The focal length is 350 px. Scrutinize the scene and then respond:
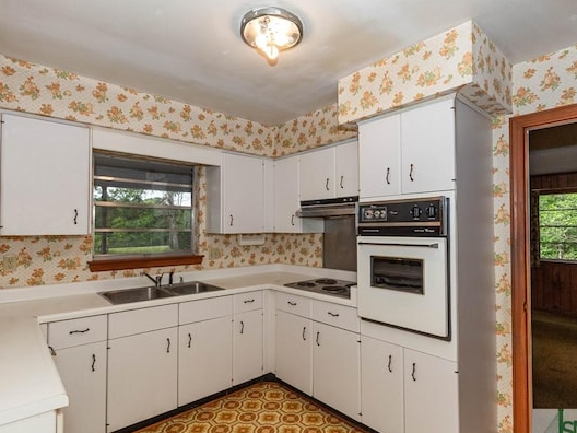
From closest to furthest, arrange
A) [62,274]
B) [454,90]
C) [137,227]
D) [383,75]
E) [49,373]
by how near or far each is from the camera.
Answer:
[49,373] → [454,90] → [383,75] → [62,274] → [137,227]

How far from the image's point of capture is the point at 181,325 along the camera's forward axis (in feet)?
8.83

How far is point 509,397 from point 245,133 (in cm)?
312

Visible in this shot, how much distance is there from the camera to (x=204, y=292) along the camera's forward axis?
9.45 feet

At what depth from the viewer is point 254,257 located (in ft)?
12.9

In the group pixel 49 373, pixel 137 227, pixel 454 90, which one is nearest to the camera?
pixel 49 373

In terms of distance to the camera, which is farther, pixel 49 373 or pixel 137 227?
pixel 137 227

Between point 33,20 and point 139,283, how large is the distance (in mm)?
2007

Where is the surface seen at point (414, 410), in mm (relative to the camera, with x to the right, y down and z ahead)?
(789, 1212, 2120)

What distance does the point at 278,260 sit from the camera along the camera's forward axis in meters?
4.09

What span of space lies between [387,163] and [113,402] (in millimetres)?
2469

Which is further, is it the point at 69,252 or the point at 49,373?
the point at 69,252

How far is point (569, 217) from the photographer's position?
5.85 meters

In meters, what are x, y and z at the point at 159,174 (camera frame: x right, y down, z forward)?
(-1.24, -0.40, 3.34)

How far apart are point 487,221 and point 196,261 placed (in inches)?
99.6

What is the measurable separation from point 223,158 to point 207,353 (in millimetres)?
1782

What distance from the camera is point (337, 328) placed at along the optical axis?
2.62 meters

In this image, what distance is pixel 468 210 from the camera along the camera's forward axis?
81.7 inches

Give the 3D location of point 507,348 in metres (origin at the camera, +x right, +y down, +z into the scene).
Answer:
(1.47, 0.88, 2.27)

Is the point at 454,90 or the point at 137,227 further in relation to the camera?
the point at 137,227

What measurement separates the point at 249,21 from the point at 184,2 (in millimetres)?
324

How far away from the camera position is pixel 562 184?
591 centimetres

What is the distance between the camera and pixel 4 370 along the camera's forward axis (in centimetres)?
134
